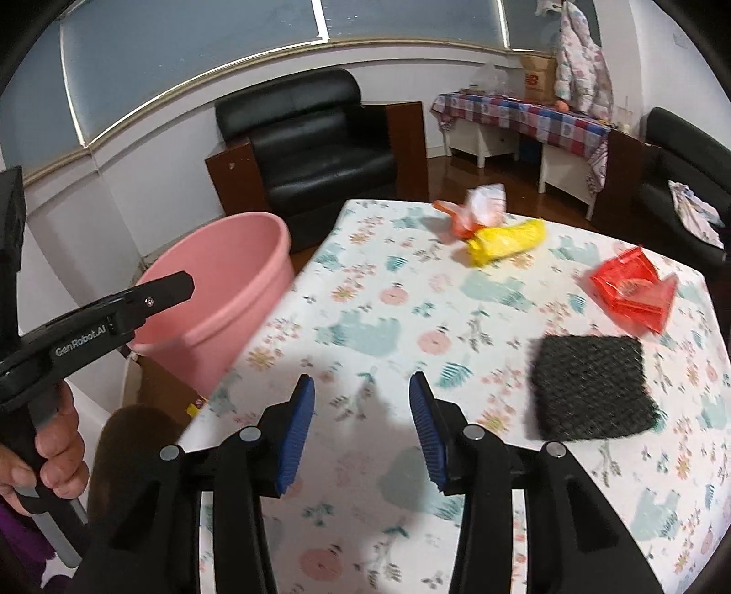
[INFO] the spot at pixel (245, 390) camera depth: 19.0 cm
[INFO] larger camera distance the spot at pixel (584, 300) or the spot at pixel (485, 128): the spot at pixel (485, 128)
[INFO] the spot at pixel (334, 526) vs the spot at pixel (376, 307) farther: the spot at pixel (376, 307)
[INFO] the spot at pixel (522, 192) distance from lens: 135.6 cm
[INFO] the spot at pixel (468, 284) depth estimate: 23.5 cm
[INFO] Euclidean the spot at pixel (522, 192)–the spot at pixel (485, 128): 55.0 cm
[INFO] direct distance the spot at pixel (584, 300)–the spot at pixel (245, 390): 29.4 cm
